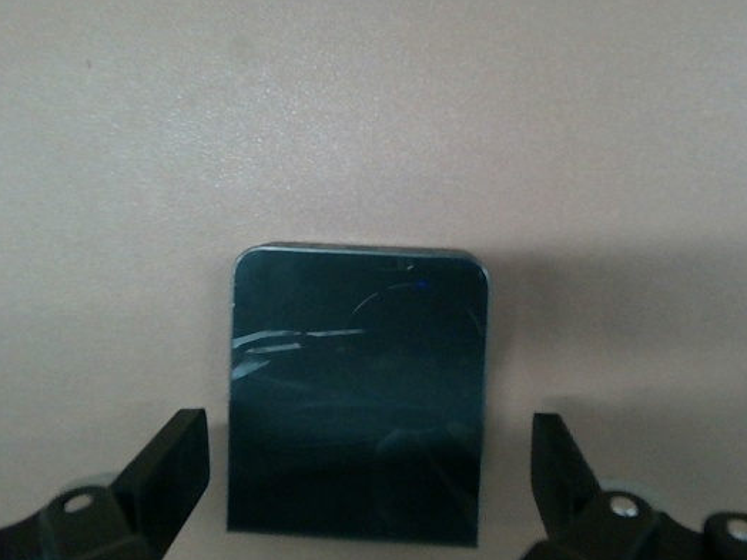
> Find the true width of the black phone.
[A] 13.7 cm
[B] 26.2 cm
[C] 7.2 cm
[C] 7.2 cm
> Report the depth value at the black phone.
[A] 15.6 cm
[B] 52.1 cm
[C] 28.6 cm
[A] 15.6 cm
